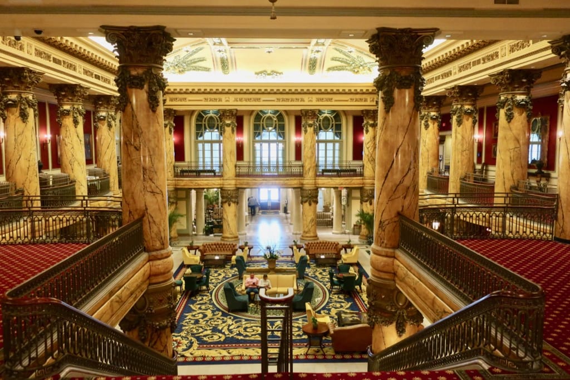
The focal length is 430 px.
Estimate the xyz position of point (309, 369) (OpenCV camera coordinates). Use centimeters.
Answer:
(55, 399, 957)

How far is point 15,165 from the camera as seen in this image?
10633 mm

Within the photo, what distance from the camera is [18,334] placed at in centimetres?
336

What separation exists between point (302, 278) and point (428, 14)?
10.7m

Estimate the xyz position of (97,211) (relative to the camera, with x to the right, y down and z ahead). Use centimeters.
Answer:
(-384, 43, 881)

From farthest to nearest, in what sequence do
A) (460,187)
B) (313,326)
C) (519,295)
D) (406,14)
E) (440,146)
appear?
1. (440,146)
2. (460,187)
3. (313,326)
4. (406,14)
5. (519,295)

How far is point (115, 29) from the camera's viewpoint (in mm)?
7000

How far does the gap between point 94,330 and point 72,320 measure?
34cm

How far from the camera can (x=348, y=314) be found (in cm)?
1190

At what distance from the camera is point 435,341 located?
443 centimetres

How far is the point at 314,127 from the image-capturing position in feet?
65.9

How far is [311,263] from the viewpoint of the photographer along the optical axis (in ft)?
58.1

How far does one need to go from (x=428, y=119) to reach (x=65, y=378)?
15.1 metres

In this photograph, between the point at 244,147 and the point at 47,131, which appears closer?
the point at 47,131

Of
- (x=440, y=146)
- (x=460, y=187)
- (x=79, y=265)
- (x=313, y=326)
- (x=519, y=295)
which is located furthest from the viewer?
(x=440, y=146)

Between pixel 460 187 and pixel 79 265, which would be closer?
pixel 79 265

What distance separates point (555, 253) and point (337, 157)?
1594 centimetres

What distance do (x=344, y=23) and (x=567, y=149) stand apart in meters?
4.85

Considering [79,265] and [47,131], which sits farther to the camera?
[47,131]

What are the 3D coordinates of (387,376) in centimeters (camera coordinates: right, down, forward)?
(91, 167, 384)

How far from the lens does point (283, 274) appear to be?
15.2 metres

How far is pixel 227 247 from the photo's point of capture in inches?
714

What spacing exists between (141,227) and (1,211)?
11.5ft
